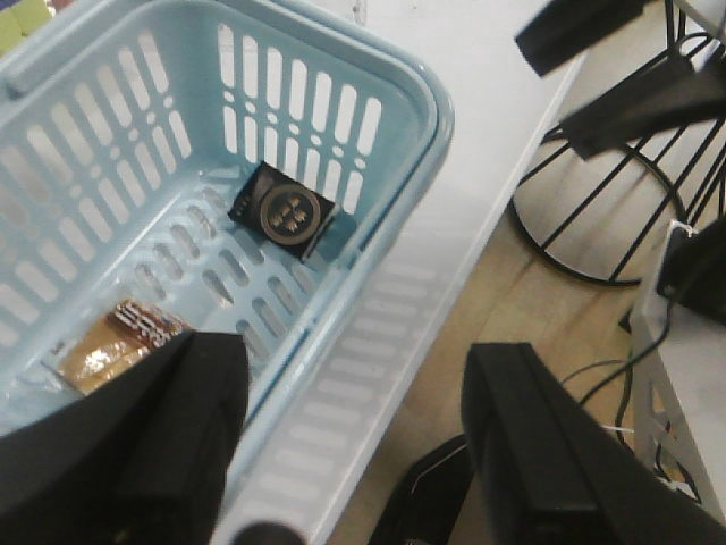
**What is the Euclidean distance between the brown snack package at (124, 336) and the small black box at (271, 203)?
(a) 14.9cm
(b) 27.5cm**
a

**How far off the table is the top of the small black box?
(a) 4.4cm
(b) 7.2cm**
a

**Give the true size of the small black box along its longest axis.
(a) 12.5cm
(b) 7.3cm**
b

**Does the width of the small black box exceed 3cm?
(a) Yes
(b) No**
a

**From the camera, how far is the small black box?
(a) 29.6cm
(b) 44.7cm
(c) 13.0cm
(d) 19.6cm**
b

